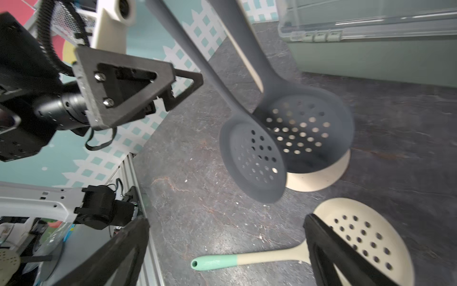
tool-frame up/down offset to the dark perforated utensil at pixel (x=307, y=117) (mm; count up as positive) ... 30
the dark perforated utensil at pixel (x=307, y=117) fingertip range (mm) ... 136
